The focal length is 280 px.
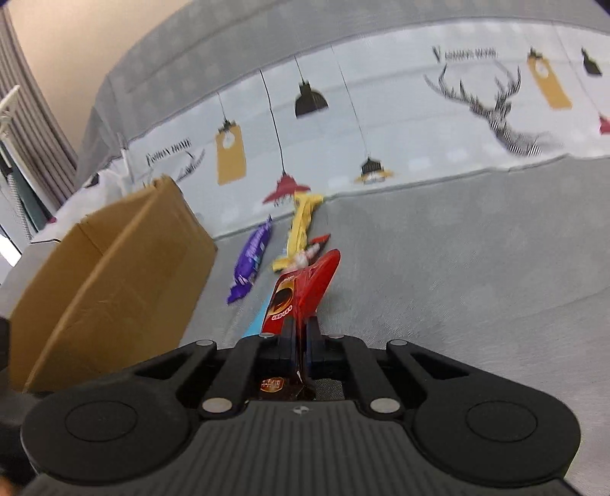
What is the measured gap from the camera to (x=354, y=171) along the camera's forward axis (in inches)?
15.96

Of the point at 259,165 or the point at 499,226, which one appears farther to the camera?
the point at 259,165

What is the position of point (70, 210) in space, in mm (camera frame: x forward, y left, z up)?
(462, 504, 102)

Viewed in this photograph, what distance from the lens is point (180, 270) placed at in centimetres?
32.1

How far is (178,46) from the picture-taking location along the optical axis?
44.3 centimetres

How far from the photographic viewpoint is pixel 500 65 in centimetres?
31.5

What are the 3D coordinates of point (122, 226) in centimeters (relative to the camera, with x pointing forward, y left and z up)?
(40.0, 29.5, 5.0)

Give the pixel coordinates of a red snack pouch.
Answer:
(301, 294)

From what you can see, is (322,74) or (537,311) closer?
(537,311)

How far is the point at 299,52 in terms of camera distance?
1.344 ft

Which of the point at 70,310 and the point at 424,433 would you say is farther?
the point at 70,310

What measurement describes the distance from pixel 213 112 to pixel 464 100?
1.484 ft

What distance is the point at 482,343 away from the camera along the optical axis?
0.555 ft

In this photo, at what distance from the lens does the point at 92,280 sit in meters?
0.20

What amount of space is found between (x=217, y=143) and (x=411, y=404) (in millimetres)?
535

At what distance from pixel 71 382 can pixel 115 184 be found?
1.735ft

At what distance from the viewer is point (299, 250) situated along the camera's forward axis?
30.7 cm

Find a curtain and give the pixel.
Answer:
(34,115)

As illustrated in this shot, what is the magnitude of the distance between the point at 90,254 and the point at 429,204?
1.877ft
